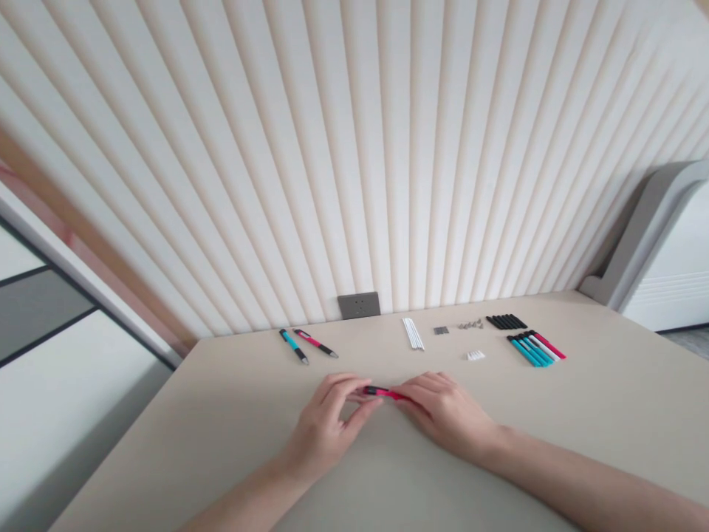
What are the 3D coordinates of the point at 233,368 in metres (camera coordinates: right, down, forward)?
(-0.204, 0.236, 0.458)

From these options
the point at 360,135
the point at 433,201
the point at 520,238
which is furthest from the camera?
the point at 360,135

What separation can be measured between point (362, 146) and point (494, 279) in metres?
0.77

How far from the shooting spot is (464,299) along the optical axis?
0.55m

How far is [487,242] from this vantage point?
45.1 cm

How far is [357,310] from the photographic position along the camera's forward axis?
54.3 centimetres

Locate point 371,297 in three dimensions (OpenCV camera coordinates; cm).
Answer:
(4.0, 9.3, 52.5)

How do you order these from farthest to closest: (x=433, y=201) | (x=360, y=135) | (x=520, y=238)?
(x=360, y=135), (x=520, y=238), (x=433, y=201)

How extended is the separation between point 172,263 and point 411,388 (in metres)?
1.67

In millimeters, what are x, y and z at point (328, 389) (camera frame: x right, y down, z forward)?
(-27, 189, 284)

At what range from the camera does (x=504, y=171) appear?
359mm

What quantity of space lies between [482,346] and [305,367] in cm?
33.0

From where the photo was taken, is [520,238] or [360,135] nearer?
[520,238]

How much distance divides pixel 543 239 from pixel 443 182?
0.30 m

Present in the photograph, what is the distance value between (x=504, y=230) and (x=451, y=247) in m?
0.12

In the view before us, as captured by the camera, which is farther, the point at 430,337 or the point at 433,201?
the point at 430,337

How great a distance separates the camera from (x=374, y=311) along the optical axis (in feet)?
1.81

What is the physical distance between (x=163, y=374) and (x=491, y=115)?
2.913ft

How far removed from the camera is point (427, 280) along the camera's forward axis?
507 mm

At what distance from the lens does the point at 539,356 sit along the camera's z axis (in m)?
0.37

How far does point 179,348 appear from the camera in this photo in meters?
0.61

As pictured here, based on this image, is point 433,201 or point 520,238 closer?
point 433,201

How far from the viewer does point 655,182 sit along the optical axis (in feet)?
1.13
